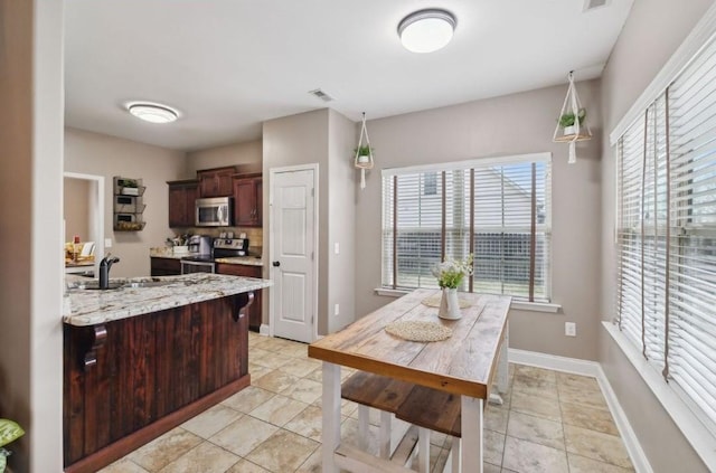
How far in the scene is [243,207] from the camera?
15.7ft

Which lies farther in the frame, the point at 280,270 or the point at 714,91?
the point at 280,270

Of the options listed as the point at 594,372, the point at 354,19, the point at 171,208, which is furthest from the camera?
the point at 171,208

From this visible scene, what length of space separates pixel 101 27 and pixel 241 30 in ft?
3.18

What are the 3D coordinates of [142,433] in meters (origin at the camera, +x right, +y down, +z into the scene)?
(-1.33, 1.22, 1.97)

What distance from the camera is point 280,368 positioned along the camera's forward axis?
3.09 metres

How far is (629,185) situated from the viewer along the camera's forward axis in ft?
7.26

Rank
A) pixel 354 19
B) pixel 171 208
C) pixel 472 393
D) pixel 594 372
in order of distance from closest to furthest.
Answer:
pixel 472 393 < pixel 354 19 < pixel 594 372 < pixel 171 208

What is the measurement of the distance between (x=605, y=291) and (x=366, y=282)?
2397mm

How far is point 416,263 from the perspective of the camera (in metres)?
3.77

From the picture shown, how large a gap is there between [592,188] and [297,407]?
10.4ft

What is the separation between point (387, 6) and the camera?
199 centimetres

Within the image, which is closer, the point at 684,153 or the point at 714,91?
the point at 714,91

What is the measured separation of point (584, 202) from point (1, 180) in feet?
13.5

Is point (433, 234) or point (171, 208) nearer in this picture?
point (433, 234)

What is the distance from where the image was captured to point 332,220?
145 inches

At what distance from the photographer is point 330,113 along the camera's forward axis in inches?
143

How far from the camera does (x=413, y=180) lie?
12.3 ft

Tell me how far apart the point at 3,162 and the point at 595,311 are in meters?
4.28

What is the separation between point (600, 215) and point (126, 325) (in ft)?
12.3

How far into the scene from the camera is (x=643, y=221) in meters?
1.88

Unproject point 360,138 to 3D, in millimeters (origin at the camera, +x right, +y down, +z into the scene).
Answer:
(36, -1253, 4047)

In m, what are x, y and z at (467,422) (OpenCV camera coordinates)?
(0.42, 0.71, 1.22)
